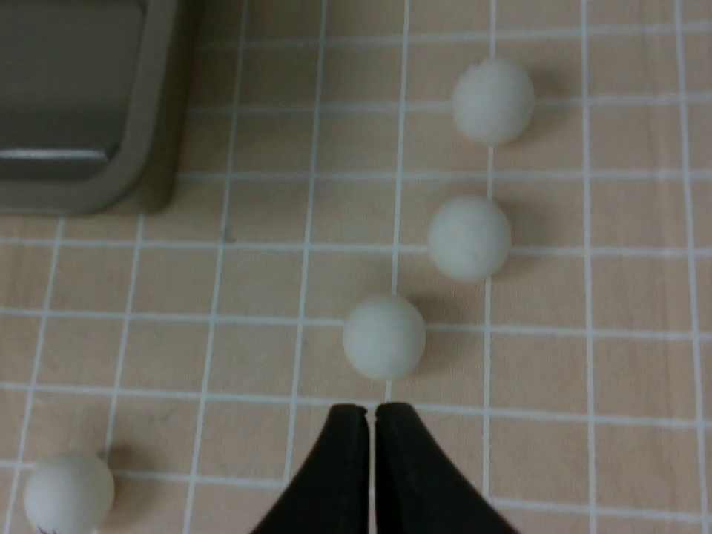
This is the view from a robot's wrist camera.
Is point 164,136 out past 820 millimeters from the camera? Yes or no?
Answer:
No.
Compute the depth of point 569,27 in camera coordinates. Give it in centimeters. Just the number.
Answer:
37.1
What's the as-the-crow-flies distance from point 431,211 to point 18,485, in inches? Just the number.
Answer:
10.2
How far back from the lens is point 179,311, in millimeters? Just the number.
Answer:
360
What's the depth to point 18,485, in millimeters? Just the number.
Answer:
347
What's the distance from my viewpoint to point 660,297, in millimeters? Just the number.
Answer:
329
